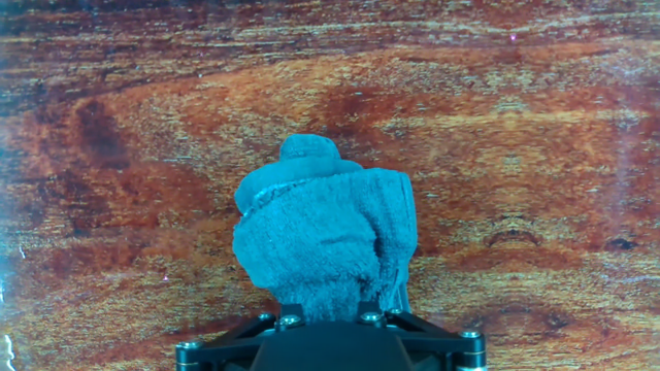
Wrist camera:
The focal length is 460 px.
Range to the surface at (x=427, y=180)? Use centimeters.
approximately 33.0cm
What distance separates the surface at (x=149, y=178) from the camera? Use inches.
approximately 13.1in
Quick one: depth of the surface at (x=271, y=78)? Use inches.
approximately 13.0in
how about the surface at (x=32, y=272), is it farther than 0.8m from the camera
nope
